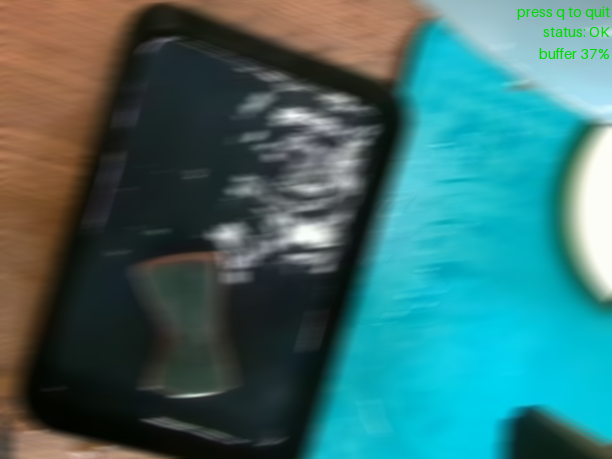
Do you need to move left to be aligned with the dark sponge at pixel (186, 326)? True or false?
True
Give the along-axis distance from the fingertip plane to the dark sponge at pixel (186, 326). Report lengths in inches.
8.1
